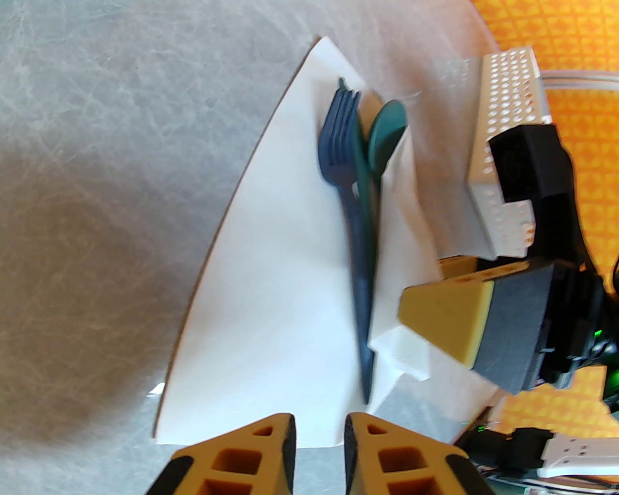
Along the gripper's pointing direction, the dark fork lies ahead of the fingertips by 9.0cm.
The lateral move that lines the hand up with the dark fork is 2.0cm to the right.
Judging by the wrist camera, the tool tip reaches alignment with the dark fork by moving up.
